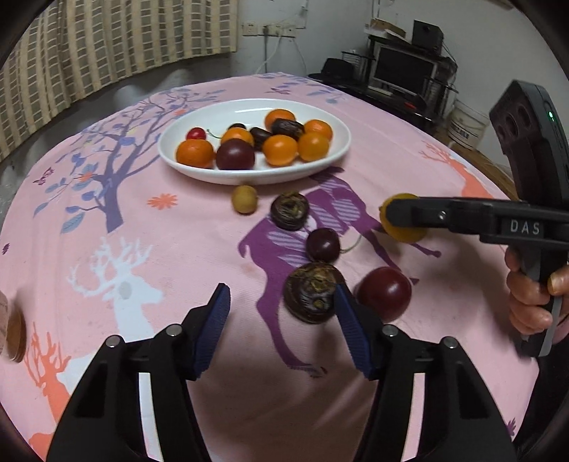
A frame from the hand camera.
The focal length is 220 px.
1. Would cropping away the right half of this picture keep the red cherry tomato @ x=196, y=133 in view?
yes
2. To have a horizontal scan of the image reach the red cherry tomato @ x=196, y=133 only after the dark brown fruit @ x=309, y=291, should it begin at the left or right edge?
right
